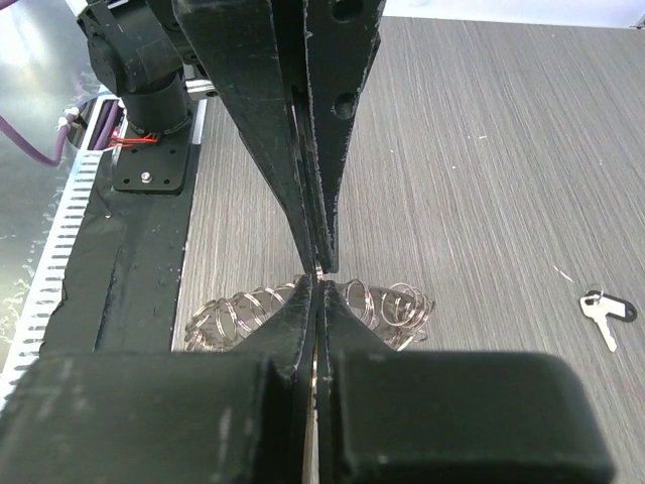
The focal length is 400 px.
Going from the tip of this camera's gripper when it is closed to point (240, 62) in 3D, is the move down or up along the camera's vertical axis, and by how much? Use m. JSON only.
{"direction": "up", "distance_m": 0.065}

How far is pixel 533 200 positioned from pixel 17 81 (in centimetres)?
61.7

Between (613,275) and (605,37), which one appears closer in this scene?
(613,275)

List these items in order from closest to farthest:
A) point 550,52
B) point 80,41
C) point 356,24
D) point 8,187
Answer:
1. point 356,24
2. point 8,187
3. point 80,41
4. point 550,52

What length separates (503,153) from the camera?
18.36 inches

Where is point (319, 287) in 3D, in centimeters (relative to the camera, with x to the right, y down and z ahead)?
(-0.1, 1.5, 13.1)

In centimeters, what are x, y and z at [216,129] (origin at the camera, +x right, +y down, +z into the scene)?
(-12.4, -12.8, 45.2)

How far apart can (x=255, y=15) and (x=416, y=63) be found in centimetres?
50.6

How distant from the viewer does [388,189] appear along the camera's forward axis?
428mm

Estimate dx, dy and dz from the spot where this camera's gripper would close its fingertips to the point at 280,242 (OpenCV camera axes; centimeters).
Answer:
(-4.0, -1.7, 23.8)

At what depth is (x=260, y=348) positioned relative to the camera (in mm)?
81

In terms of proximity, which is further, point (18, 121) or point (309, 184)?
point (18, 121)

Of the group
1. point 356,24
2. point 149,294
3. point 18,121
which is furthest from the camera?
point 18,121

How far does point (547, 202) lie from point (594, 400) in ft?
0.680

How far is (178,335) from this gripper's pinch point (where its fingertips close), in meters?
0.230

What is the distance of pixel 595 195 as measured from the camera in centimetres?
44.6

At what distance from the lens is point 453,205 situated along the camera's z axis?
0.424 meters

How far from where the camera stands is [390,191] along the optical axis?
42.7 centimetres

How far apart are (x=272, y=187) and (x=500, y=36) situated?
59.6 centimetres

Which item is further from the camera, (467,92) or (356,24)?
(467,92)

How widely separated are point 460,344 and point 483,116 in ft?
0.983

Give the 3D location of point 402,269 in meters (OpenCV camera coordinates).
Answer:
(0.076, 0.027, 0.381)

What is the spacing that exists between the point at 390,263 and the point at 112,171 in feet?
0.991

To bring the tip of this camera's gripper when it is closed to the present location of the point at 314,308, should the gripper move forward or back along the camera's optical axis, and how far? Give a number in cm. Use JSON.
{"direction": "back", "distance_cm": 3.9}

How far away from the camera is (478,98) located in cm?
51.2

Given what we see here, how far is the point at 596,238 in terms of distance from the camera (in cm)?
41.6

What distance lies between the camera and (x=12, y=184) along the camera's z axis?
0.395 m
